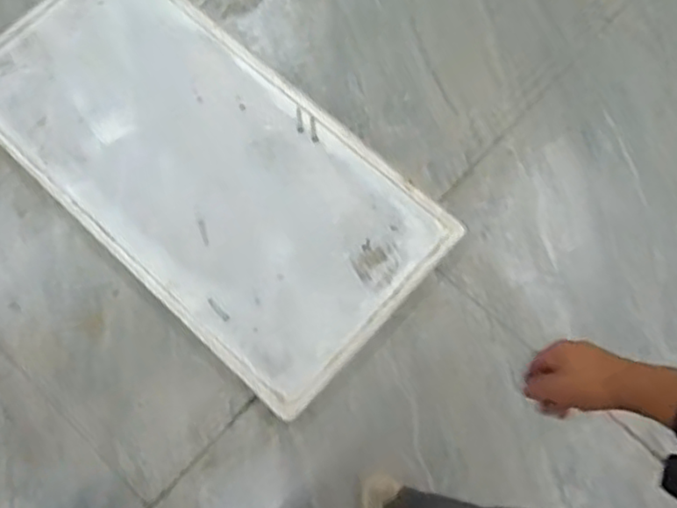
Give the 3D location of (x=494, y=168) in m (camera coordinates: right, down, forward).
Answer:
(0.356, -0.196, 1.586)

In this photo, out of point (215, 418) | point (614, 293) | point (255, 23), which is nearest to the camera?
point (215, 418)

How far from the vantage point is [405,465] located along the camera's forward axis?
4.435 ft

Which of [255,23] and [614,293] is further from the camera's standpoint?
[255,23]

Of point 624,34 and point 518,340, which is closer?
point 518,340

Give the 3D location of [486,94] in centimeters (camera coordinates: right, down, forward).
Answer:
(34.8, -38.0, 163.5)

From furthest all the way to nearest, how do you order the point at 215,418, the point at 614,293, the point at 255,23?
the point at 255,23
the point at 614,293
the point at 215,418

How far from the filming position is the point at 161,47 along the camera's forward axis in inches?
63.02

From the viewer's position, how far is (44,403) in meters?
1.34

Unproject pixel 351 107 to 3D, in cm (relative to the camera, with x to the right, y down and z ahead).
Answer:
(2.7, -35.3, 161.4)

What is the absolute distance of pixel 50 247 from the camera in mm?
1460

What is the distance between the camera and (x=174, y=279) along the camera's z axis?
1425 millimetres

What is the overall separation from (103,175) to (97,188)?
0.03 metres

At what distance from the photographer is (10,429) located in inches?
51.94

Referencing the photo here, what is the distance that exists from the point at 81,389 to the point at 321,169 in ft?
2.38

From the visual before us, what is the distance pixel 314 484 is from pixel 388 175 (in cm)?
69.7

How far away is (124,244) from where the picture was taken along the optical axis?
143.6cm

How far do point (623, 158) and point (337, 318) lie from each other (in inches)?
30.04

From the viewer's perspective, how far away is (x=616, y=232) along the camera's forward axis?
60.72 inches

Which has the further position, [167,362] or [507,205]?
[507,205]

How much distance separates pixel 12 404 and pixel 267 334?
1.866 feet

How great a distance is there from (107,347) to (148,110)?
573mm

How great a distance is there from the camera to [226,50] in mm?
1621
